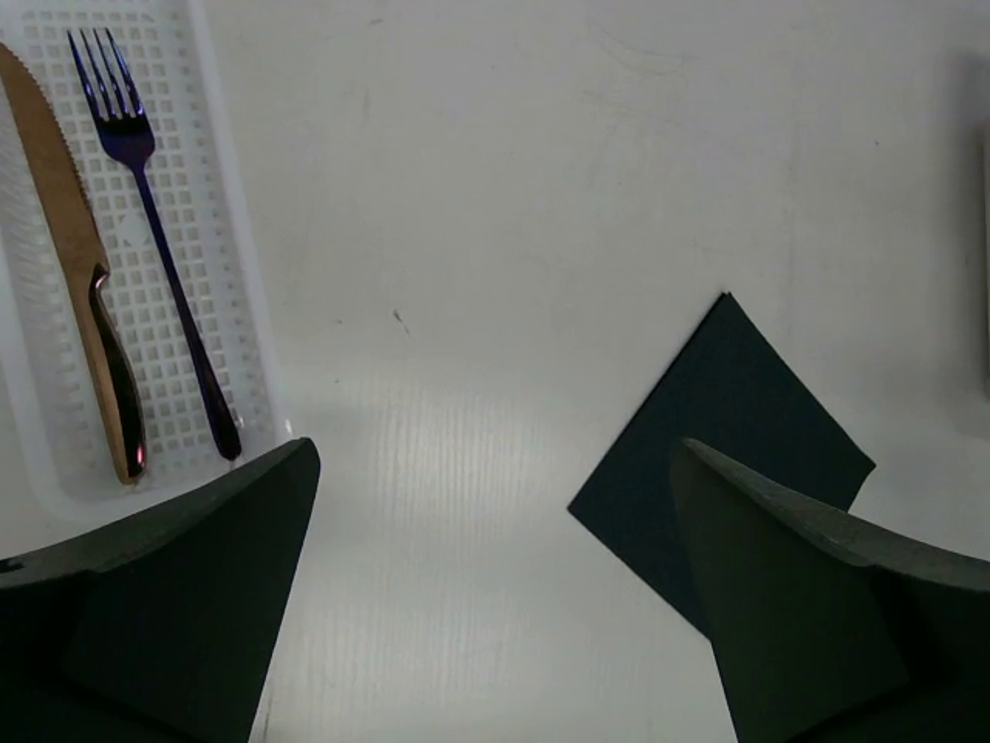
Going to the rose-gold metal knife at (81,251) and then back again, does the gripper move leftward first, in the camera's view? yes
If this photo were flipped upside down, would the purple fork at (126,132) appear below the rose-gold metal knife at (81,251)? yes
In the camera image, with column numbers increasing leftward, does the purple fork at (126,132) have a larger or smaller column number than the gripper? larger
